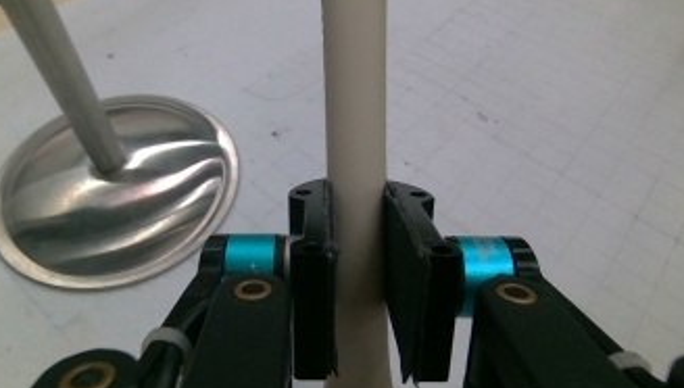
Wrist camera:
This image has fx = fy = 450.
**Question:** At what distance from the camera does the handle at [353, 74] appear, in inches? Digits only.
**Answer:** 3.8

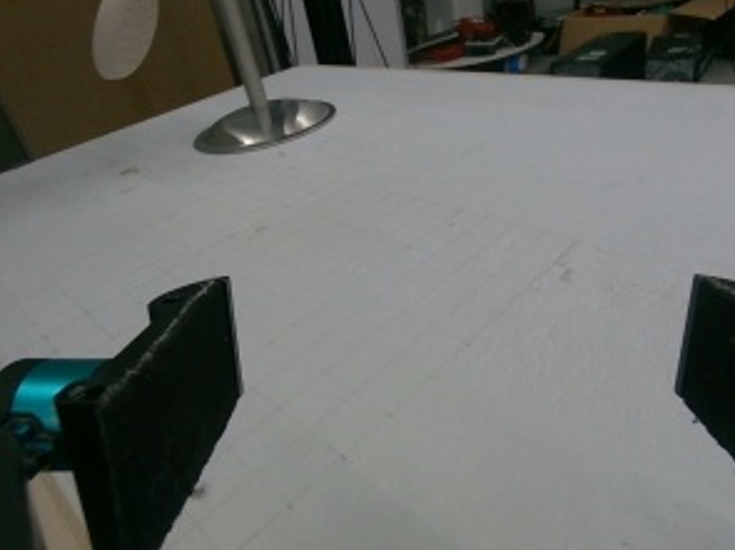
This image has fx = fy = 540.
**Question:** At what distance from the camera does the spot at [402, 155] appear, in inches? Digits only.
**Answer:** 16.7

